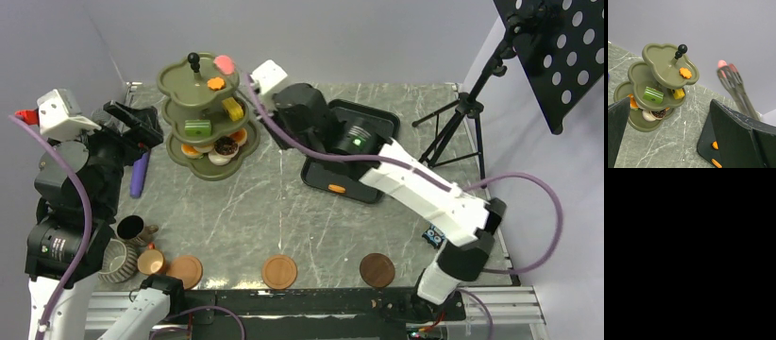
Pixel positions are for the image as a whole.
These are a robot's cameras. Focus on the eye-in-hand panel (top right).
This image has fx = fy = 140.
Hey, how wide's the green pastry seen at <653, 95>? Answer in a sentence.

In reality, the green pastry seen at <653, 95> is 4.1cm wide.

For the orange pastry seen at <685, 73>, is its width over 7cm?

no

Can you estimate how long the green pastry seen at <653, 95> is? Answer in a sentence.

Taking its longest dimension, the green pastry seen at <653, 95> measures about 6.7cm.

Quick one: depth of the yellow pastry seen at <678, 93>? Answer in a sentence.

Measured from the camera, the yellow pastry seen at <678, 93> is 52.2cm away.

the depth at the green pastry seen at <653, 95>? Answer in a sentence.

As far as I can tell, the green pastry seen at <653, 95> is 45.7cm from the camera.

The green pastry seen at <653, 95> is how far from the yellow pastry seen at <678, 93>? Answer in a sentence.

The straight-line distance between the yellow pastry seen at <678, 93> and the green pastry seen at <653, 95> is 10.7cm.

